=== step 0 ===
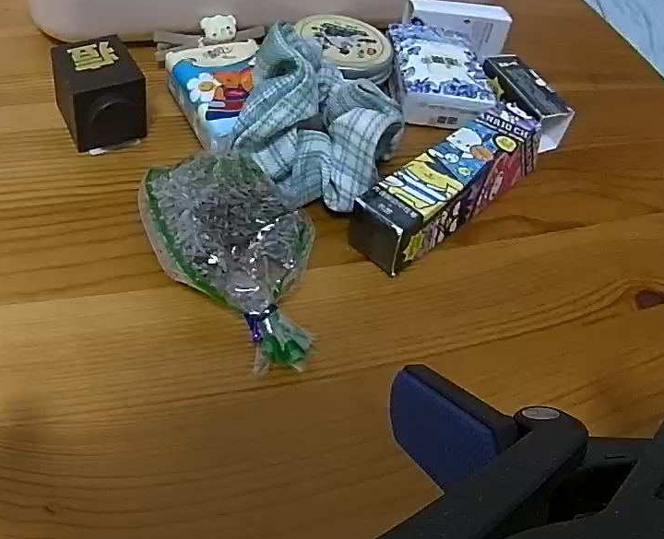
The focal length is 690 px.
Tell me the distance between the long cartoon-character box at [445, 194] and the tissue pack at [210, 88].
approximately 10.8 centimeters
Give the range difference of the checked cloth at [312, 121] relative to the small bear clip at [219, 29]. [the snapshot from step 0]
approximately -5.2 centimeters
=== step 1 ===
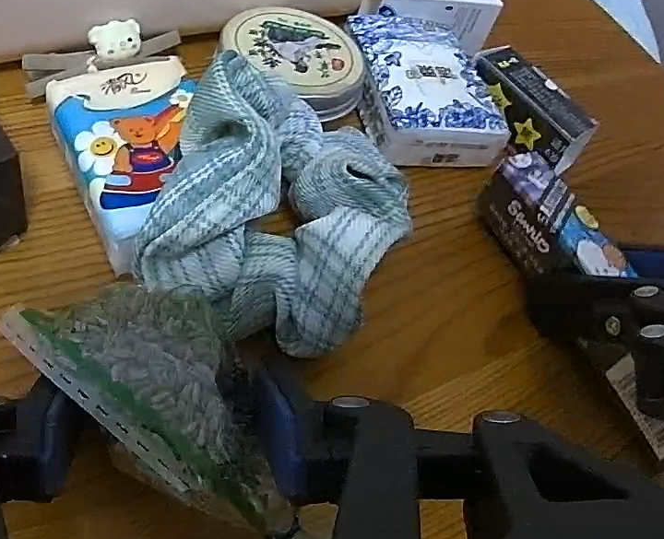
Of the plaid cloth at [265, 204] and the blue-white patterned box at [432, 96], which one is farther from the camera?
the blue-white patterned box
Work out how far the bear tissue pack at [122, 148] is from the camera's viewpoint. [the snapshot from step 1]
approximately 18.3 centimeters
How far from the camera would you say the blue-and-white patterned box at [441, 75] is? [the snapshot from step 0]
approximately 32.3 centimeters
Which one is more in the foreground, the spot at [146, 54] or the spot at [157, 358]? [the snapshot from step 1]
the spot at [157, 358]
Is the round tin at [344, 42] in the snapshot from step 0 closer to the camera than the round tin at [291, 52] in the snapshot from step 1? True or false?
false
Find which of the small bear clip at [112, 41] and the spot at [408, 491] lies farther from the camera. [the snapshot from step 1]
the small bear clip at [112, 41]
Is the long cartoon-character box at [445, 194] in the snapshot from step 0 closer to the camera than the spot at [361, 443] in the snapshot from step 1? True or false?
false
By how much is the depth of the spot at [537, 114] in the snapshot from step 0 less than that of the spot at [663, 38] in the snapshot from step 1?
38.2 centimeters
